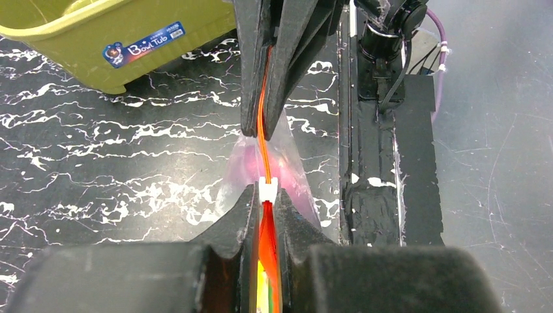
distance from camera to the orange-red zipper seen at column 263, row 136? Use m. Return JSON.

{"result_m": 0.146}

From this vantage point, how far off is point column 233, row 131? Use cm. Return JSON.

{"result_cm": 44.1}

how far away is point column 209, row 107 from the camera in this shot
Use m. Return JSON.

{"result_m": 0.460}

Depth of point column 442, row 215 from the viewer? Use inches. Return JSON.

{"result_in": 14.7}

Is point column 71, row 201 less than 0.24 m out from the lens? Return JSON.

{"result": false}

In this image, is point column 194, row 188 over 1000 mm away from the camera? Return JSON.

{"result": false}

